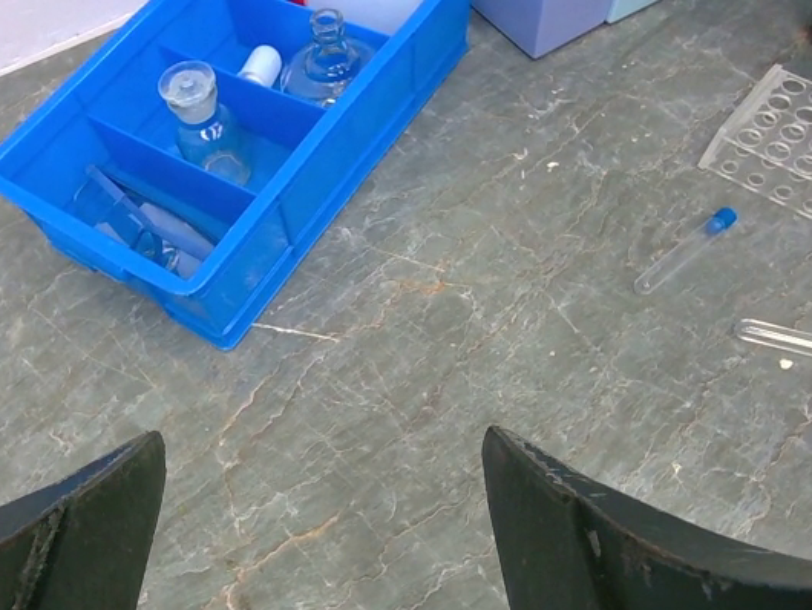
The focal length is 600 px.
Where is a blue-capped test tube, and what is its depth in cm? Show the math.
Position in the image: (687, 249)
Endpoints: (636, 291), (732, 211)
Apparent size = √((732 - 636)² + (291 - 211)²) = 125 px
True size ≈ 8.5 cm
Depth = focal length · true size / apparent size = 600 · 8.5 / 125 = 40.8 cm
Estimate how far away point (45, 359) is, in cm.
43.2
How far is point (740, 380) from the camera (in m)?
0.359
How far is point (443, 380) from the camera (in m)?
0.385
